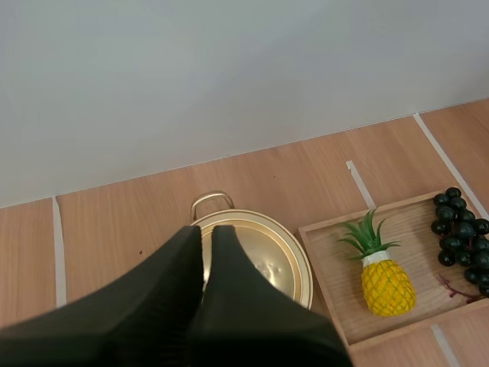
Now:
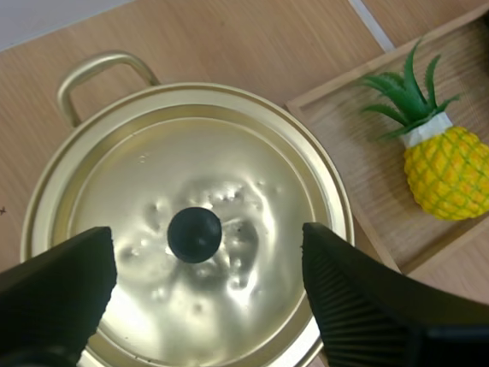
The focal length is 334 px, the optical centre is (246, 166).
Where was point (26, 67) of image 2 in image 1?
[169, 182]
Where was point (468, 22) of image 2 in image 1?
[424, 200]
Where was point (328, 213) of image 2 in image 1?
[302, 288]
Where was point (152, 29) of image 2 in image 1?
[235, 173]
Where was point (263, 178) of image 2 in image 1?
[273, 262]
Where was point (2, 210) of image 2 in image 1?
[140, 252]
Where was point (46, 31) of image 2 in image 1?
[183, 166]
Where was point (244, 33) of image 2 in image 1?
[285, 184]
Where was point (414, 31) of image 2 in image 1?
[390, 198]
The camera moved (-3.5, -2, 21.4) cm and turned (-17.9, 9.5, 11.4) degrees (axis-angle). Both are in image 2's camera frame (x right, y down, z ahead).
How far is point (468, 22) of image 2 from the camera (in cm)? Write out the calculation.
In image 1: (424, 200)
Lens distortion: small
With the camera's turn undone = (424, 200) rotated by (17.9, -9.5, -11.4) degrees = (355, 67)
Disparity in x = 355 − 468 = -113 px
Pixels from centre = 355 − 246 = 109 px
Depth = (focal length × move right − pixels from centre × move ahead) ÷ disparity = (334 × (-3.5) − 109 × 21.4) ÷ (-113) = (-1169 − 2332.6) ÷ (-113) = -3501.6 ÷ (-113) = 31.0 cm
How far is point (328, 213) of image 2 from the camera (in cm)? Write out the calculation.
In image 1: (302, 288)
Lens distortion: small
With the camera's turn undone = (302, 288) rotated by (17.9, -9.5, -11.4) degrees = (256, 171)
Disparity in x = 256 − 328 = -72 px
Pixels from centre = 256 − 246 = 10 px
Depth = (focal length × move right − pixels from centre × move ahead) ÷ disparity = (334 × (-3.5) − 10 × 21.4) ÷ (-72) = (-1169 − 214) ÷ (-72) = -1383 ÷ (-72) = 19.2 cm
